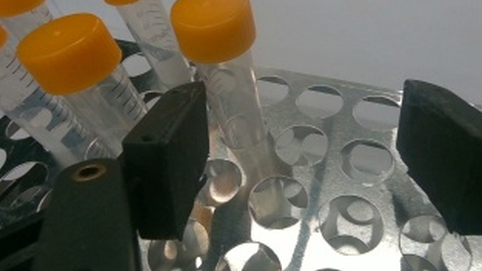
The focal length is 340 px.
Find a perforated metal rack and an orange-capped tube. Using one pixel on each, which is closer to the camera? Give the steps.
Perforated metal rack: at (314, 219), depth ~ 10.3 cm
Orange-capped tube: at (70, 51), depth ~ 7.7 cm
Compare the depths: 7.7 < 10.3
Closer to the camera: orange-capped tube
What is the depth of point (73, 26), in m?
0.082
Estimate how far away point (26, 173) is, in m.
0.126
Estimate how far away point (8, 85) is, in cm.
10.8
